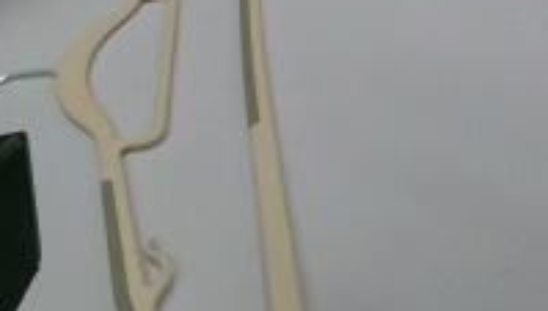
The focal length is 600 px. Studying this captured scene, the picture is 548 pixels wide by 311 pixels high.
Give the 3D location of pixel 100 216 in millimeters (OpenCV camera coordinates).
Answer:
(-80, 27, 273)

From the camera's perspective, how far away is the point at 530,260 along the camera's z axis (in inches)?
9.29

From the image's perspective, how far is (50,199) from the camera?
0.282 m

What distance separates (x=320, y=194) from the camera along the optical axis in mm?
269

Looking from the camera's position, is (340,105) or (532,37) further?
(532,37)

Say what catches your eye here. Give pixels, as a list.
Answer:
- cream hanger [260, 130]

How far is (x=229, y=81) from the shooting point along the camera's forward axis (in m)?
0.334

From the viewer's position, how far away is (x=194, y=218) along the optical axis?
0.873 feet

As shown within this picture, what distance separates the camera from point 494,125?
0.289 m

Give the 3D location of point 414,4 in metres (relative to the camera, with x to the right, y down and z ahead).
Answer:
(0.087, -0.094, 0.369)

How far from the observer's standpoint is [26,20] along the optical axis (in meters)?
0.405

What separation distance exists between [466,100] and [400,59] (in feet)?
0.155

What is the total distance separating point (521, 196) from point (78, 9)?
308mm

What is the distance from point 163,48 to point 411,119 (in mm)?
156

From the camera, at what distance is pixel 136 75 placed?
0.347 m

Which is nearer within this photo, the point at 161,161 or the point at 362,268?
the point at 362,268

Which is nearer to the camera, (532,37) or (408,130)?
(408,130)

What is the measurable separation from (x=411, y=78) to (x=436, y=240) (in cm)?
10.5
